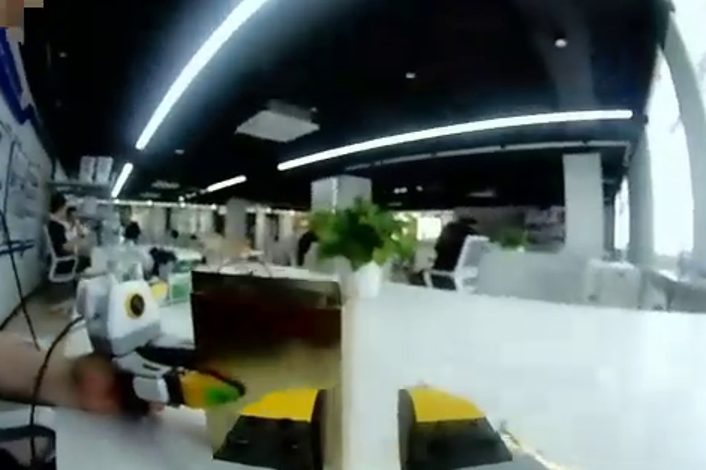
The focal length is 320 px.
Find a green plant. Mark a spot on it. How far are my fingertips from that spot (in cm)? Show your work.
Where the fingertips would meet: pixel (384, 375), depth: about 12.8 cm
Green plant: pixel (364, 234), depth: about 96.3 cm
Ahead = object depth - fingertip depth = 96.3 - 12.8 = 83.5 cm
Right of the fingertips: about 1.0 cm
Down from the fingertips: about -9.1 cm
Distance = sqrt(ahead^2 + right^2 + down^2) = sqrt(83.5^2 + 1.0^2 + (-9.1)^2) = 84.0 cm
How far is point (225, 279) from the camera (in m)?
0.22
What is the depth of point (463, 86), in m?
3.19
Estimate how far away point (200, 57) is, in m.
2.17
